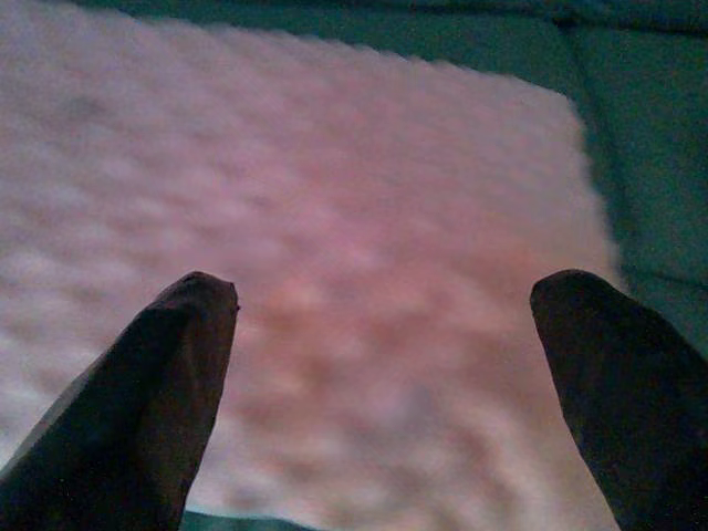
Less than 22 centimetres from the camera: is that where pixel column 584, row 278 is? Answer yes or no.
Yes
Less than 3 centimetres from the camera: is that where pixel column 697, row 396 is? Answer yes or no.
No
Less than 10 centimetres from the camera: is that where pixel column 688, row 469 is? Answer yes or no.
Yes
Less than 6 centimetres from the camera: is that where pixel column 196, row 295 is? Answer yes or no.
No
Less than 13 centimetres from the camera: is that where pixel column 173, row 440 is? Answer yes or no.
Yes
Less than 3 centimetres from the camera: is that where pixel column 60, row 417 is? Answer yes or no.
No
